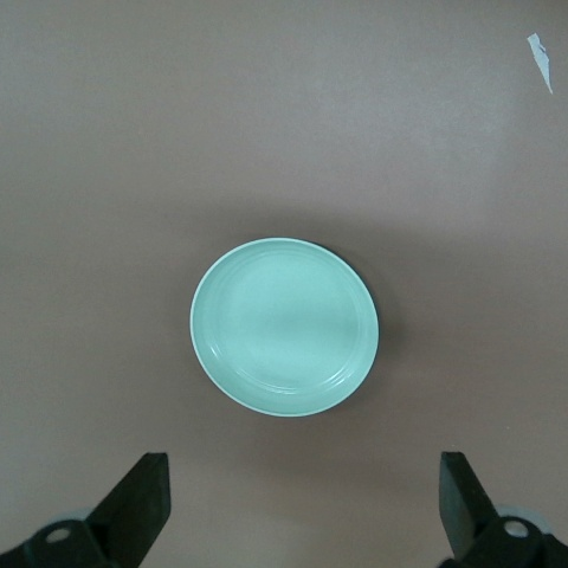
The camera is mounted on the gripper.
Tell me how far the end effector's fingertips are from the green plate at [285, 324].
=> My estimate: 0.330 m.
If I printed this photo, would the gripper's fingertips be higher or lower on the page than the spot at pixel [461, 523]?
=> In the photo, the gripper's fingertips appear higher than the spot at pixel [461, 523].
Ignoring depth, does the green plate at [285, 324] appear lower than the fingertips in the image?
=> No.
